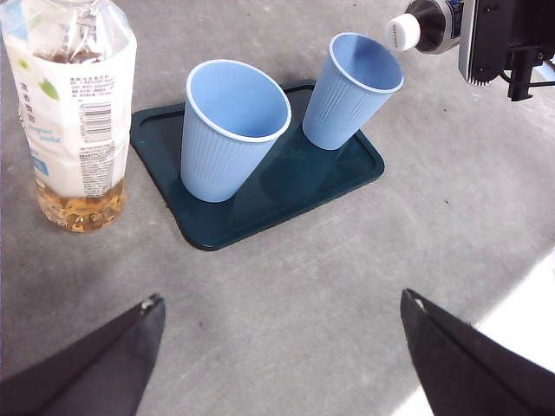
distance, fingertips to the bottle located at (70, 48) (cm)	16.4
